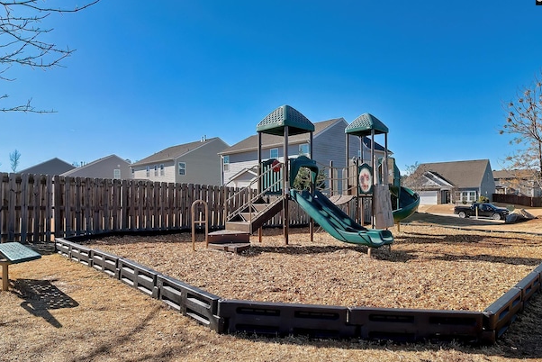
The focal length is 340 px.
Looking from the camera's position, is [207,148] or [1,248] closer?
[1,248]

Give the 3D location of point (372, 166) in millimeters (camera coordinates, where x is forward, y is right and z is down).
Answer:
(10291, 3054, -446)

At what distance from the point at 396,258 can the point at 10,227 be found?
29.2 ft

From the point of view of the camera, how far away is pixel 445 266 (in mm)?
6535

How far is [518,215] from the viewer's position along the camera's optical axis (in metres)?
21.4

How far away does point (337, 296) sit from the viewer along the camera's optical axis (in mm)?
4446

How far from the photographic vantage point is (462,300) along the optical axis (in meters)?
4.35

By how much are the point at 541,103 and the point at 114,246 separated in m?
23.9

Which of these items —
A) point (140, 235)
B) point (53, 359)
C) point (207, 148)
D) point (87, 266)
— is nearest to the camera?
point (53, 359)

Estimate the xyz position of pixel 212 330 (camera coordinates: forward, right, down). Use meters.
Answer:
(3.47, -0.59, 1.52)

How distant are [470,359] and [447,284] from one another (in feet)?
7.87

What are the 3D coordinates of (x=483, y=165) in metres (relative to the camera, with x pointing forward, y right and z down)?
(45.55, 28.38, -2.10)

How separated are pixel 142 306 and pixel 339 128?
932 inches

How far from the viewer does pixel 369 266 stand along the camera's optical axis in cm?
641

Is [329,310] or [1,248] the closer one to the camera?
[329,310]

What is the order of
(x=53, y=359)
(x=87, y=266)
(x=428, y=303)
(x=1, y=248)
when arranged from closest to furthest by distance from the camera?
1. (x=53, y=359)
2. (x=428, y=303)
3. (x=1, y=248)
4. (x=87, y=266)

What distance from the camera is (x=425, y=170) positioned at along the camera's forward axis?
157 feet

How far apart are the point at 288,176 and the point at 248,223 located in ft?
5.46

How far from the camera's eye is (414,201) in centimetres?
1248

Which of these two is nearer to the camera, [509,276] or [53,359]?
[53,359]

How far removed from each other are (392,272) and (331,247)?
9.45ft

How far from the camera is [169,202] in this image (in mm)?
11376

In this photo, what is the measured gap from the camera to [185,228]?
1169 centimetres
